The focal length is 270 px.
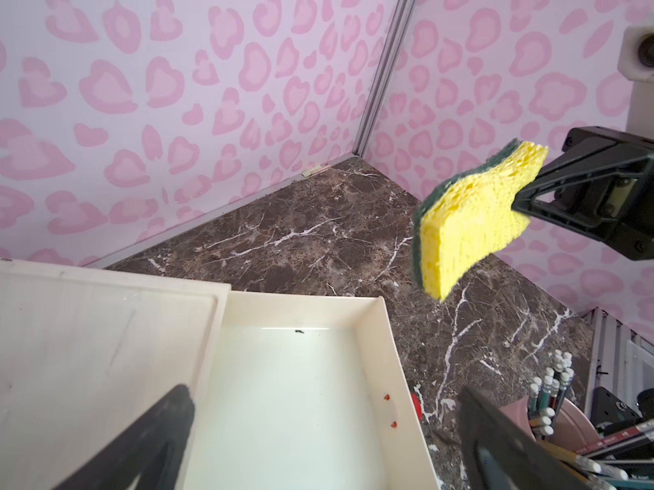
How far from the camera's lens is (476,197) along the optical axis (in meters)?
0.173

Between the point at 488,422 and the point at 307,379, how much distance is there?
214 millimetres

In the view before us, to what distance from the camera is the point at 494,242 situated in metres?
0.205

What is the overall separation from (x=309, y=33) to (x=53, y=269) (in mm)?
538

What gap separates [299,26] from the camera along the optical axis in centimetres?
49.7

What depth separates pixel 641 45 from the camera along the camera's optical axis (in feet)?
0.584

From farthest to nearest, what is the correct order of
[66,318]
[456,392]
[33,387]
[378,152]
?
[378,152]
[456,392]
[66,318]
[33,387]

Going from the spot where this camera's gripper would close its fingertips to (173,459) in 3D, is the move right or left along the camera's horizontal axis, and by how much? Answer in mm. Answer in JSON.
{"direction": "left", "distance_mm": 45}

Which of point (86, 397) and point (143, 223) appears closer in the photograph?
point (86, 397)

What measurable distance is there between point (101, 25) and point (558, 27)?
29.27 inches

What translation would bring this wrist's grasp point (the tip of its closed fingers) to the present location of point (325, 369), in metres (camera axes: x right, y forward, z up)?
(0.000, 0.184, -0.069)

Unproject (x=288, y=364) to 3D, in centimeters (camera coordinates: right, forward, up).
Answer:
(-3.8, 27.1, -11.1)

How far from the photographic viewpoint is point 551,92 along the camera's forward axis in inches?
22.27

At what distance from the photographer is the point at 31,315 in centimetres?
17.7

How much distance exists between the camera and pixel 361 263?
0.577 metres

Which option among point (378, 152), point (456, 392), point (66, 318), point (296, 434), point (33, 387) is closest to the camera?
point (33, 387)

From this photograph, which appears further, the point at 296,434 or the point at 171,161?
the point at 171,161

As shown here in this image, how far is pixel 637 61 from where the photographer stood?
0.183 metres

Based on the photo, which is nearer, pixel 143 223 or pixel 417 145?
pixel 143 223

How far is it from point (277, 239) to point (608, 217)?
476mm

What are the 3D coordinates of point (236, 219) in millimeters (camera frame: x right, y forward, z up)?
(-191, 576, 51)

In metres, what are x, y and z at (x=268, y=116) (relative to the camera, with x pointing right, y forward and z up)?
(-0.122, 0.565, 0.250)

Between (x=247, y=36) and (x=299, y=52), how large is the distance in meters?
0.121

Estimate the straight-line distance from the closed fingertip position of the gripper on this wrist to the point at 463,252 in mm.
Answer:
135

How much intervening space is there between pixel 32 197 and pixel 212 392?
1.176 ft

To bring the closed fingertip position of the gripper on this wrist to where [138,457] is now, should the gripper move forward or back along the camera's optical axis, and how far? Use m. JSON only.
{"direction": "back", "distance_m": 0.028}

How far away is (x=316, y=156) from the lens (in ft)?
2.527
